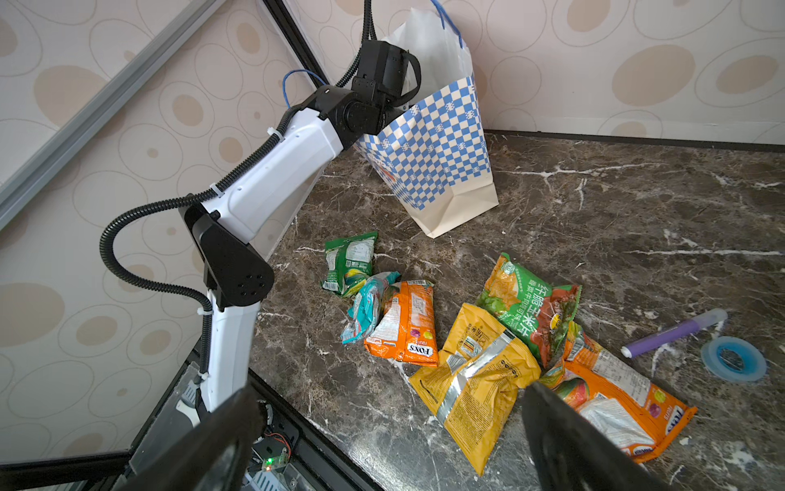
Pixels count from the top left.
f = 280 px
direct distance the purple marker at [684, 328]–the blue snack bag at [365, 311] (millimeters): 460
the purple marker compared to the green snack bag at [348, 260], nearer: purple marker
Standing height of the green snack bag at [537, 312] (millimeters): 47
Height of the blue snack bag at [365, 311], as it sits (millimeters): 103
